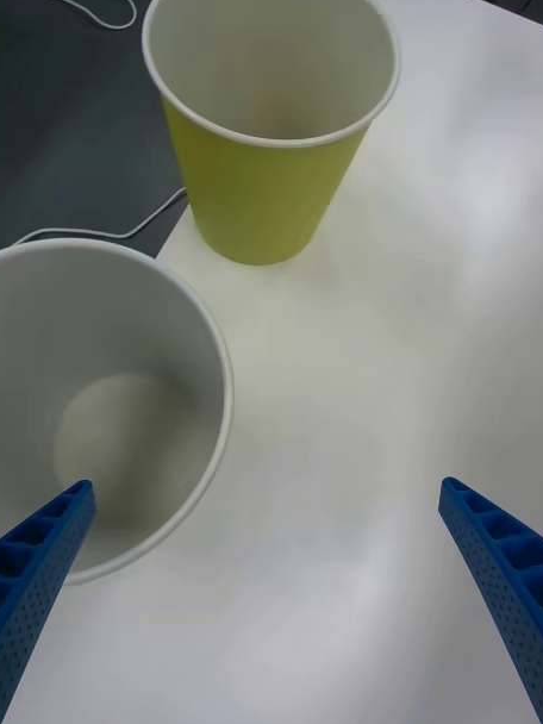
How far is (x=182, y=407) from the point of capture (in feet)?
1.635

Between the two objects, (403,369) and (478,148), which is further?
(478,148)

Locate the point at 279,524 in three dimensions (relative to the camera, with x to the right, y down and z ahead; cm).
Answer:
(0.8, 16.9, 48.7)

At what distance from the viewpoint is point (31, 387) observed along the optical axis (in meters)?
0.420

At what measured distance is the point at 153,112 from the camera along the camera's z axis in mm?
1573

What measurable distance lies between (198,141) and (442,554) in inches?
18.34

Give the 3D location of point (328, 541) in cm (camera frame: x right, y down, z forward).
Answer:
(5.9, 18.7, 48.7)

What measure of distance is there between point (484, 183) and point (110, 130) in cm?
132.5

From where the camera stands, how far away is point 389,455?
20.52 inches

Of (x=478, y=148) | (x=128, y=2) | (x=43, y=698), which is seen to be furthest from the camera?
(x=128, y=2)

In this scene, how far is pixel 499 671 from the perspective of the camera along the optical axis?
469 millimetres

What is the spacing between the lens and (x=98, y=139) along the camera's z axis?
1.521 m

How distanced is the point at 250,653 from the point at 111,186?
140.3 cm

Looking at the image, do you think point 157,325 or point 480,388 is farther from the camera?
point 480,388

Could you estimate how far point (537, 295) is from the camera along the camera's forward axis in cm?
60.3

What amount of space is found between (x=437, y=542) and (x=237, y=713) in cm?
25.8

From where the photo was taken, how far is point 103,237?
1.401 metres
